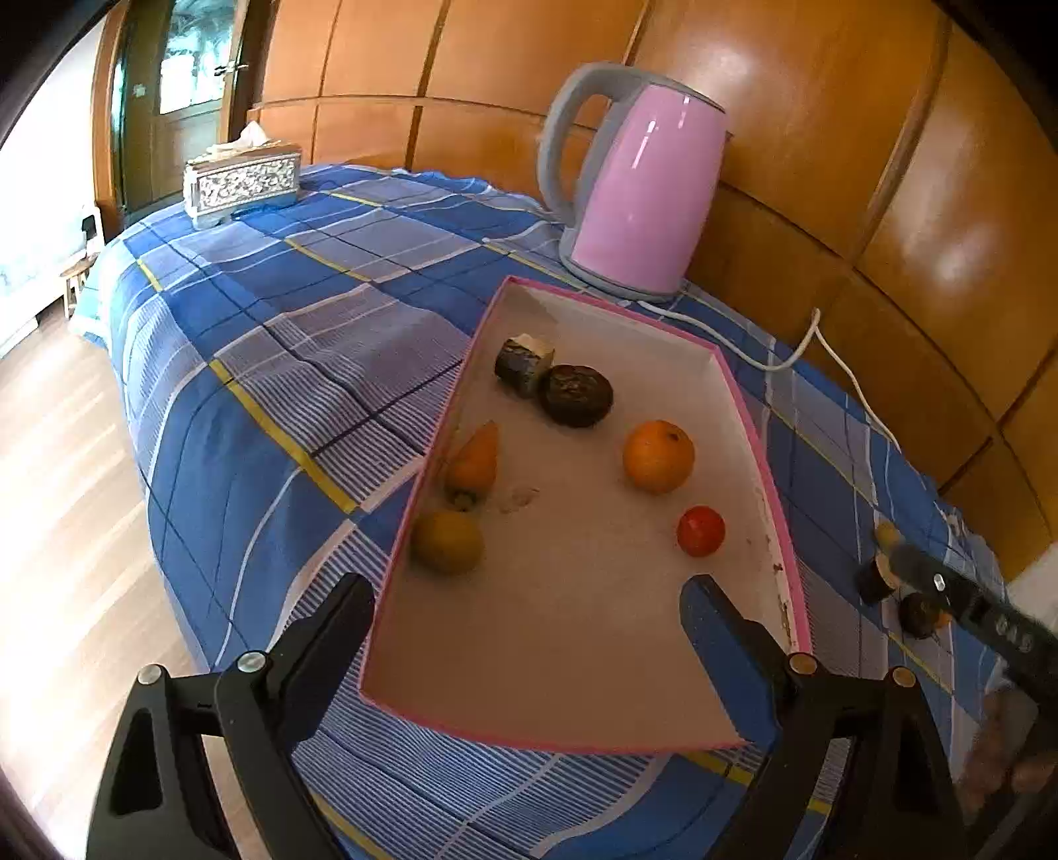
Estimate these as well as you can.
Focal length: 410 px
Operator: The orange at pixel (x=659, y=452): how wide? Reply in plain English.
Robot: For the orange at pixel (x=659, y=452), the width is 4 cm.
Operator: The dark round fruit at pixel (x=574, y=395): how wide? Reply in plain English.
Robot: For the dark round fruit at pixel (x=574, y=395), the width is 4 cm.
Operator: Camera-to-patterned tissue box at pixel (x=251, y=183) range? Reply in plain English.
Robot: The patterned tissue box at pixel (x=251, y=183) is at a depth of 36 cm.
Operator: Say which is more distant from the camera: the dark round fruit at pixel (x=574, y=395) or the pink-edged tray at pixel (x=556, y=646). Reply in plain English.
Robot: Between the dark round fruit at pixel (x=574, y=395) and the pink-edged tray at pixel (x=556, y=646), the greater distance from the camera belongs to the dark round fruit.
Operator: Which is farther away in this picture, the orange at pixel (x=659, y=452) or the pink kettle at pixel (x=633, y=219)? Reply in plain English.
Robot: Of the orange at pixel (x=659, y=452) and the pink kettle at pixel (x=633, y=219), the one farther from the camera is the pink kettle.
